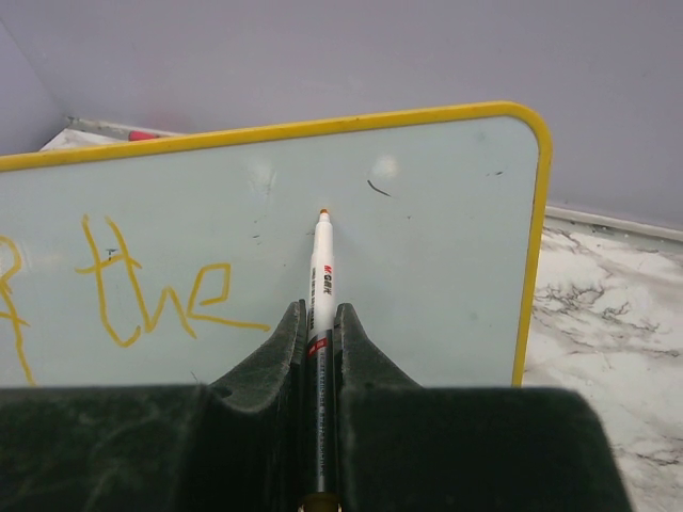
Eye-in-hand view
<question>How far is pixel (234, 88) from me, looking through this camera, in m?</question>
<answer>0.55</answer>
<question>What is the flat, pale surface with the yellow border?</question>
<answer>A whiteboard.</answer>
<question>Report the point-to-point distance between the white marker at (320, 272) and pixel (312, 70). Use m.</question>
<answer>0.40</answer>
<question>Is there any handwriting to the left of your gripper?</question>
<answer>Yes, there is handwriting to the left of your gripper.</answer>
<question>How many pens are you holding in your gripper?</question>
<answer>You are holding one pen.</answer>
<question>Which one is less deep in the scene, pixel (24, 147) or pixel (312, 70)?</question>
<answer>pixel (312, 70)</answer>
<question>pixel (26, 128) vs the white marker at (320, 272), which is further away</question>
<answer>pixel (26, 128)</answer>
